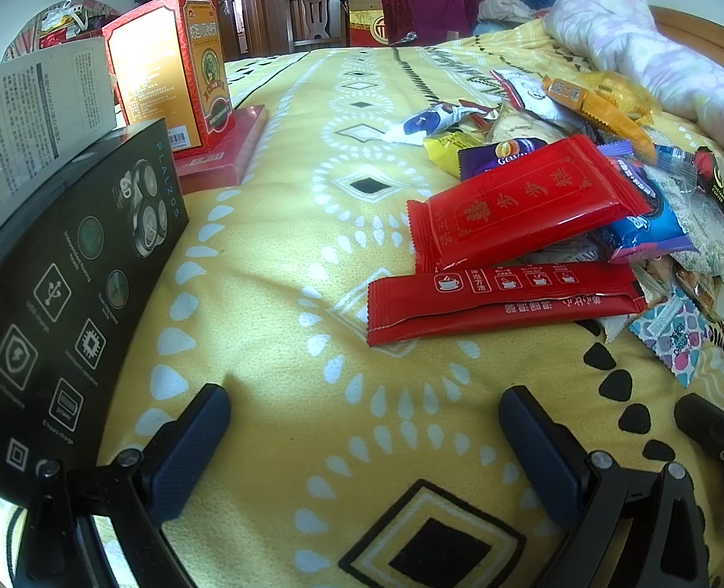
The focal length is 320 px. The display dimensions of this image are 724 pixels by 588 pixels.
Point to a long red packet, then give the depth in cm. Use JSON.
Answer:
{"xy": [500, 301], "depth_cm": 12.6}

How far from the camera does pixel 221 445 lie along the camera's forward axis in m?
0.10

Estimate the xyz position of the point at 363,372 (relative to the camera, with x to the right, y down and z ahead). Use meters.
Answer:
(0.000, 0.028, 0.114)

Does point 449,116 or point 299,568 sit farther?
point 449,116

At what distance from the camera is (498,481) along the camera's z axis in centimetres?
8.6

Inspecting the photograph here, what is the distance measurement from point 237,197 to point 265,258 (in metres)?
0.07

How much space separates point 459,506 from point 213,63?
0.33 meters

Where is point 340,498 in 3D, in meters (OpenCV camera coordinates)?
(-0.007, 0.064, 0.085)

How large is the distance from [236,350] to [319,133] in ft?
0.74

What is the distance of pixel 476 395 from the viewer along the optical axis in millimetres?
109

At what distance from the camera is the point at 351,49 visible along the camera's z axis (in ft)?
2.59

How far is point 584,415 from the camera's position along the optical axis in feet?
0.32

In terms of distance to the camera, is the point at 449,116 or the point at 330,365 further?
the point at 449,116

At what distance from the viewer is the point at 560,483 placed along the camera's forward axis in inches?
2.43

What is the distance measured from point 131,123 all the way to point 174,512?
11.09 inches

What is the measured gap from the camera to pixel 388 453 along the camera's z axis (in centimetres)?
9.5

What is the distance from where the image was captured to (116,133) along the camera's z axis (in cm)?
12.3

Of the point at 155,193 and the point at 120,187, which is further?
the point at 155,193
